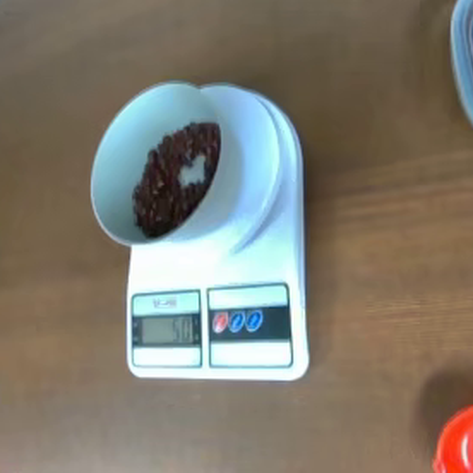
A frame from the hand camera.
Q: For my lab report, what is the width of the scale at x=215, y=290? Report lengths in cm. Number only.
A: 13.4
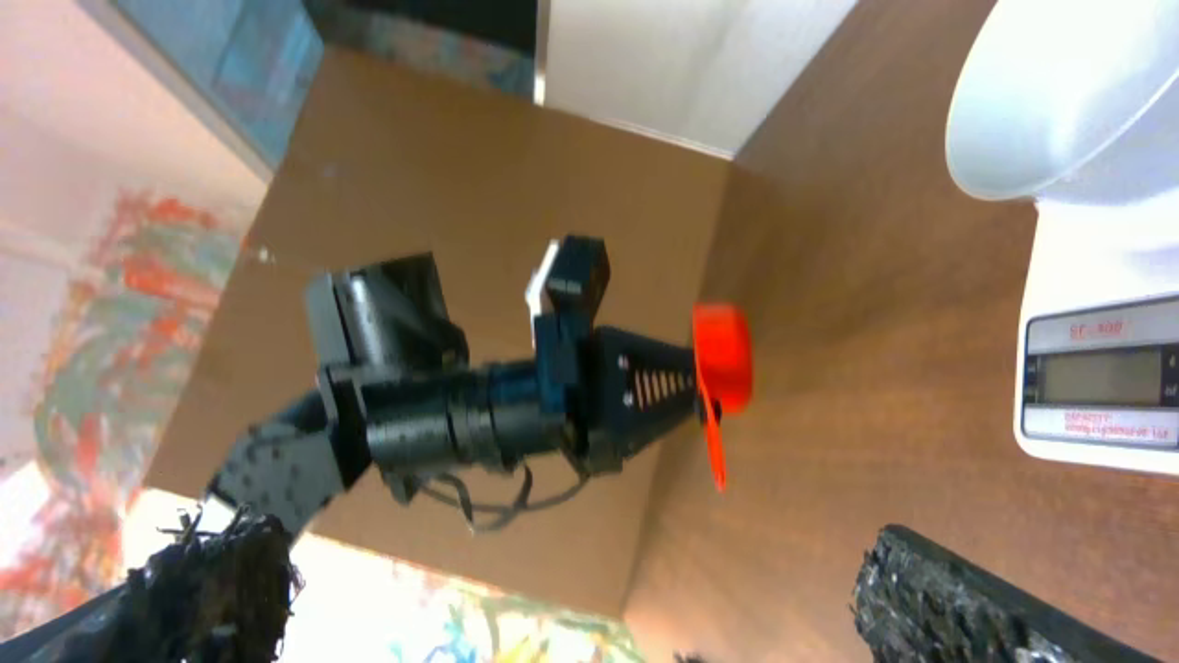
Q: For my lab report, what is the width of the display at x=1087, y=378? Report lengths in cm. Number only.
A: 2.1
